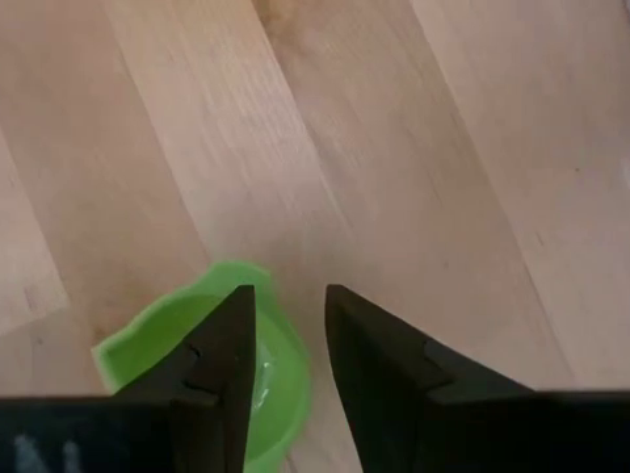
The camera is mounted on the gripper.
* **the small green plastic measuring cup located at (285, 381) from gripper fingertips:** 3.9 cm.
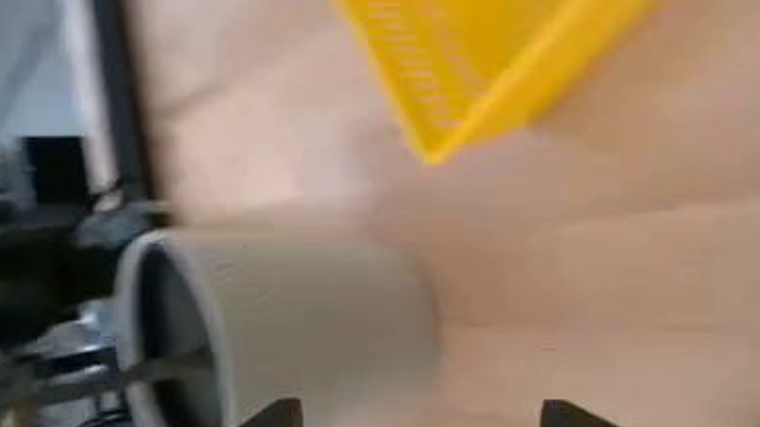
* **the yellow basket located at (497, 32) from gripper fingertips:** 24.5 cm.
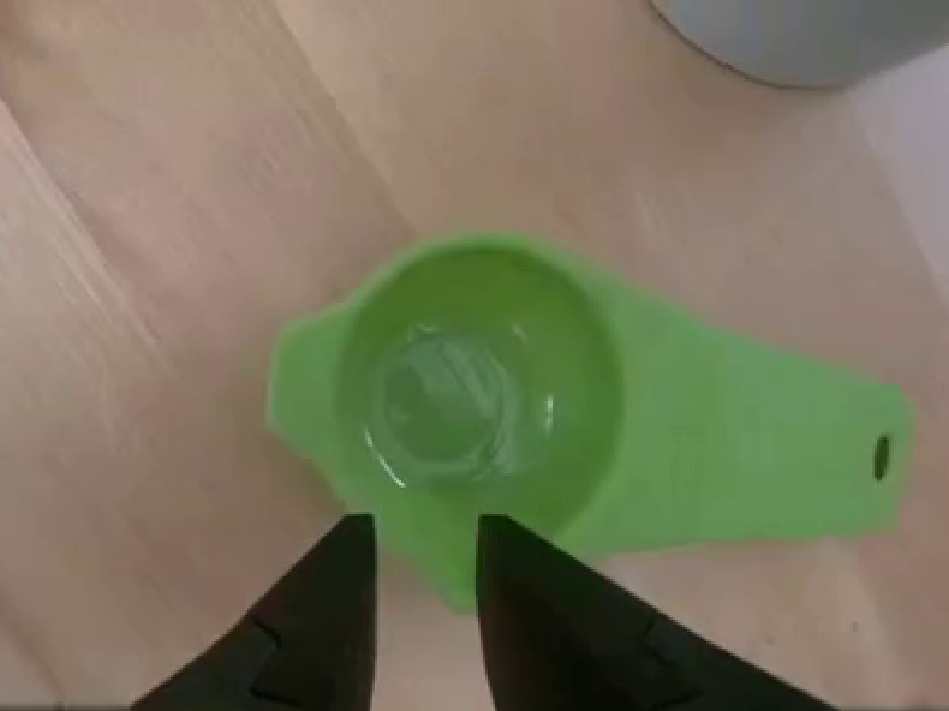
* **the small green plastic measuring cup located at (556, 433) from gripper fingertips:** 3.4 cm.
